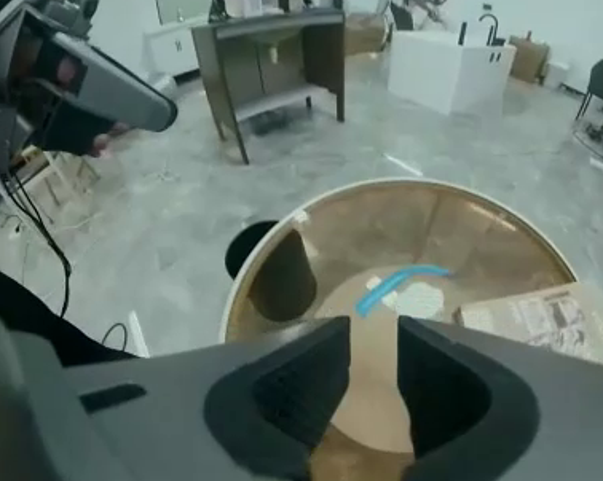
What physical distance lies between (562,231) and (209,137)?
7.248 feet

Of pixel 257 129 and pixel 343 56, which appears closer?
pixel 343 56

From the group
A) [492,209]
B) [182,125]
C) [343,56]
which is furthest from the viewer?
[182,125]

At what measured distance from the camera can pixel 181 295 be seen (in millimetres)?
918

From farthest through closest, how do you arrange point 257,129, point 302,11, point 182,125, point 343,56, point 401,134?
point 182,125, point 257,129, point 401,134, point 343,56, point 302,11

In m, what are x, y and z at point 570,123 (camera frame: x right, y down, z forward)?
(2.635, -1.117, 1.242)

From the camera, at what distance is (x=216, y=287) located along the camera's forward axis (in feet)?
3.003

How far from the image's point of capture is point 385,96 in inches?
69.33

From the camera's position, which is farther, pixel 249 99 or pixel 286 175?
pixel 249 99

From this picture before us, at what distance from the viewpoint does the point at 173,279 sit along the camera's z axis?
966 millimetres

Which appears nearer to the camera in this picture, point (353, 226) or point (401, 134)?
point (353, 226)

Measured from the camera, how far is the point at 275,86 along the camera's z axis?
150.5 cm

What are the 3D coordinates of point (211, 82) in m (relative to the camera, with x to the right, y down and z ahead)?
(-0.527, -0.810, 1.138)

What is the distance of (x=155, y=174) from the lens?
4.773 ft

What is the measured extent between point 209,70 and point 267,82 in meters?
0.507

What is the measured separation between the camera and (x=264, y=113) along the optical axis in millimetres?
1758

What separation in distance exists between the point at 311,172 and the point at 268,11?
2.703 ft

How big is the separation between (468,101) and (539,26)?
9.806 feet

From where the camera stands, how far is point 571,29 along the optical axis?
1.176 metres

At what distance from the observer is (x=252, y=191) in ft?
3.939

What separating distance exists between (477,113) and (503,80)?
909 mm

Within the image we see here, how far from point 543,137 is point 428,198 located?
187.2 cm

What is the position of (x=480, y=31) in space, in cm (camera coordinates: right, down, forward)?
(292.2, -367.7, 241.6)
